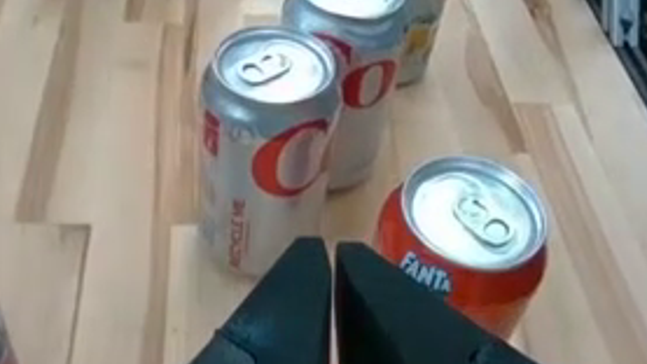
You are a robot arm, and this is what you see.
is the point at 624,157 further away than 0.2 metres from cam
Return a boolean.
true

